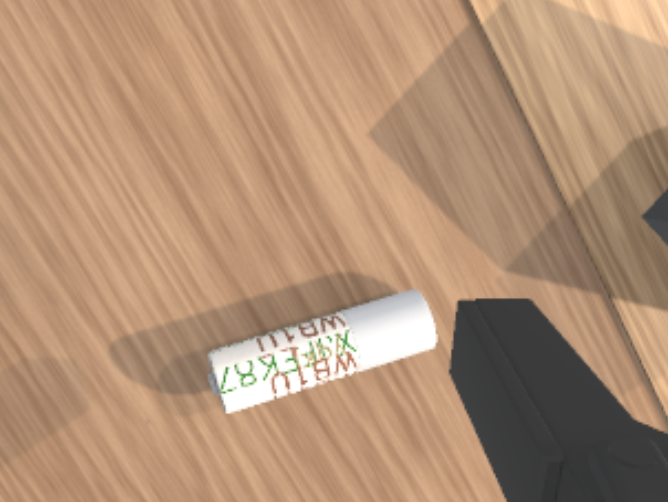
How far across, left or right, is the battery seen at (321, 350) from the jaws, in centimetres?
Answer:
2.9 centimetres to the right
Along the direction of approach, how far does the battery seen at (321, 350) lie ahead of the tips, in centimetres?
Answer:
5.0 centimetres
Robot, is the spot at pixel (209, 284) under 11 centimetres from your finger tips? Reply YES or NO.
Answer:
YES
